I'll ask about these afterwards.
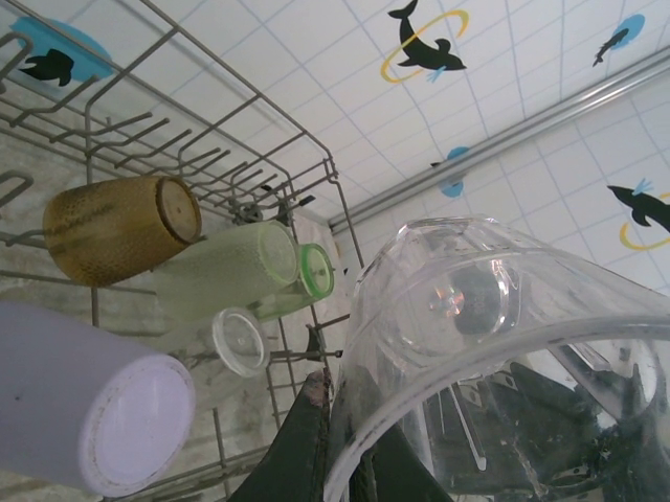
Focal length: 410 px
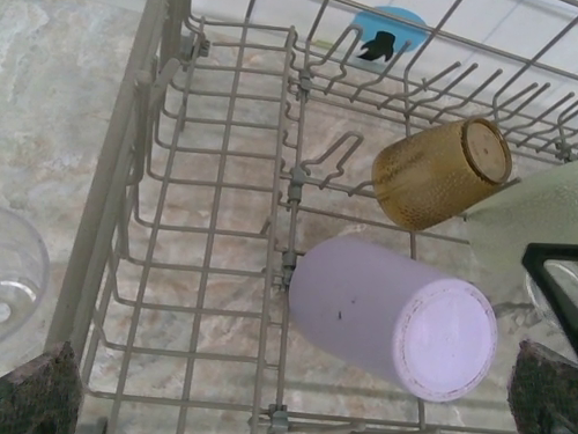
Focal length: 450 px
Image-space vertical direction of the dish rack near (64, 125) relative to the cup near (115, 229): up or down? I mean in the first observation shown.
up

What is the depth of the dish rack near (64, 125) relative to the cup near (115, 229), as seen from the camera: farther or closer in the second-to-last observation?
farther

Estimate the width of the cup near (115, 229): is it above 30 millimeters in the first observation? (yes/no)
Yes.

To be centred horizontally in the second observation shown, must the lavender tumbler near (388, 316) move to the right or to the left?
left

